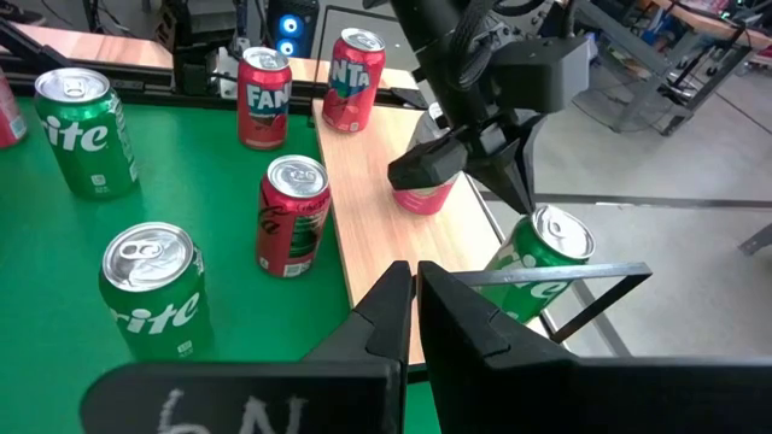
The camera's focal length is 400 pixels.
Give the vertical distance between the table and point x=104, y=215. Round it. It's 0 cm up.
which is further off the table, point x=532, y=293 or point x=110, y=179 It's point x=532, y=293.
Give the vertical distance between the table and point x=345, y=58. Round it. It's 14 cm up.
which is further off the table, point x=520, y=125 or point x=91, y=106 Point x=520, y=125 is higher.
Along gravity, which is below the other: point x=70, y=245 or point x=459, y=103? Point x=70, y=245 is lower.
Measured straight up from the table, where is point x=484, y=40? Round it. Its height is 27 cm.
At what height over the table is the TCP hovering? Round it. The tips are 28 cm up.
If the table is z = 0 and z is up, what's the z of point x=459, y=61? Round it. Its height is 26 cm.
